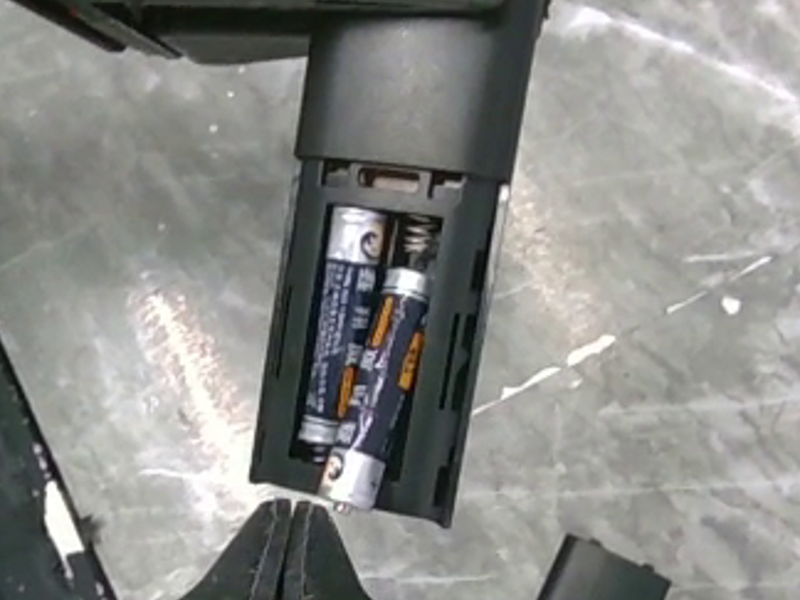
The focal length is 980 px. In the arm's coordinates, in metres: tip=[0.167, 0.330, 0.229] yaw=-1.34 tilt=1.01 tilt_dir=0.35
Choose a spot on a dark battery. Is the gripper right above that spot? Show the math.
Dark battery: at (354, 245)
Where the gripper would land: (428, 530)
Error right in the picture ≈ 0.007 m (as if seen from straight overhead; perspective puts the point's pixel left of the landing spot)
Error up in the picture ≈ 0.049 m
Picture right, in the arm's axes = (cos(yaw), sin(yaw)) = (cos(-1.34), sin(-1.34)) = (0.229, -0.973)
Picture up, in the arm's axes = (-sin(yaw), cos(yaw)) = (0.973, 0.229)
Move = error right × picture right + error up × picture up = 0.007 × (0.229, -0.973) + 0.049 × (0.973, 0.229) = (0.049, 0.004) m
Goal = tip + move = (0.167, 0.330) + (0.049, 0.004) = (0.216, 0.334) m
Length of the move = √(0.049² + 0.004²) = 0.049 m
Lined up (within 0.02 m)? 0.049 ≥ 0.02, so no
